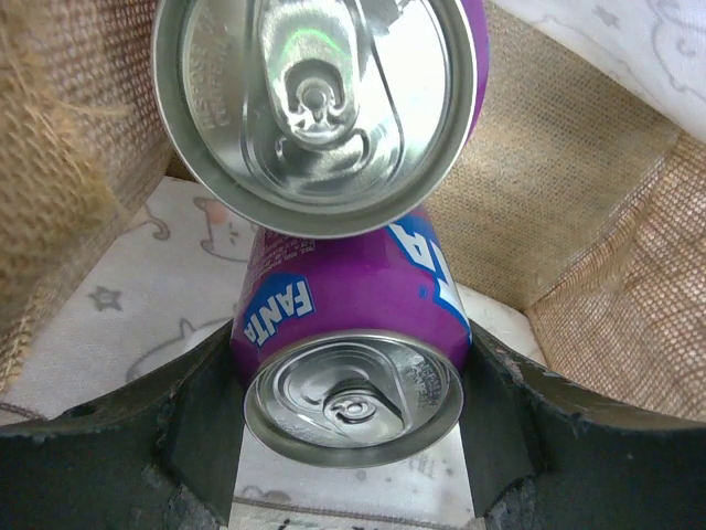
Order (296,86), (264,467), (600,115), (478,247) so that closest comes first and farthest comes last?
(296,86)
(264,467)
(600,115)
(478,247)

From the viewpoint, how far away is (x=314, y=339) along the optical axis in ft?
0.301

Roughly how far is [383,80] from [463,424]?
9.6cm

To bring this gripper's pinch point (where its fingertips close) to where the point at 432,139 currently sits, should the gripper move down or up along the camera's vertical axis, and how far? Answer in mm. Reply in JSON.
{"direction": "up", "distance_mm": 40}

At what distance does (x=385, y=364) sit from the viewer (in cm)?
9.9

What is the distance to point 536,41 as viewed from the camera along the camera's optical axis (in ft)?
0.545

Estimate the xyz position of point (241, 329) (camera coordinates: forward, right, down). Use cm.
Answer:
(10.5, -2.9, 1.6)

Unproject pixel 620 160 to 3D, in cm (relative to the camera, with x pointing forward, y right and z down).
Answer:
(18.9, 11.6, -4.6)

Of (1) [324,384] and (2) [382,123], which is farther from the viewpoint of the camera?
(1) [324,384]

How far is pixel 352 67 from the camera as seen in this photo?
6.5 cm

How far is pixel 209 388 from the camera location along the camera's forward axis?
0.095 meters

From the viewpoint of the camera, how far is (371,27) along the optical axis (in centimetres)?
6.2

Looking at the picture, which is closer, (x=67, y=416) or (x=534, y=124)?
(x=67, y=416)

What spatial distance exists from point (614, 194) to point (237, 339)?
18.3 cm

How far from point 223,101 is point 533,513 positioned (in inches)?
3.50

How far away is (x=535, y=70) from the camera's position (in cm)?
17.2

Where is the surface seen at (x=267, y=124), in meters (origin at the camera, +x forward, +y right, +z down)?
(0.071, -0.015, -0.023)

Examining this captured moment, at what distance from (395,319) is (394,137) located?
4.0 centimetres

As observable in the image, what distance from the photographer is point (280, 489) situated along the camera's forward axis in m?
0.124

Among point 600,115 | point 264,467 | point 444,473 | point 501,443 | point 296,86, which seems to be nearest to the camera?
point 296,86

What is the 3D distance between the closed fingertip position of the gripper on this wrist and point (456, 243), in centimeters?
9.1

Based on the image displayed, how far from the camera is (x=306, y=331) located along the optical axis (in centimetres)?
9.3

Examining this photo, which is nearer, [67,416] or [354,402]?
[67,416]

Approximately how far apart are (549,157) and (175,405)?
0.179 meters

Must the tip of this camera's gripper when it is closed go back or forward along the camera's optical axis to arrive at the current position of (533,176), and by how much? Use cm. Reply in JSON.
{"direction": "forward", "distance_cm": 4.7}

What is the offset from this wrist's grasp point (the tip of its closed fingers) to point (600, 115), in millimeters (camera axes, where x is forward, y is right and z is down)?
(30, 104, -82)

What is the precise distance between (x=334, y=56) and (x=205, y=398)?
0.238 ft
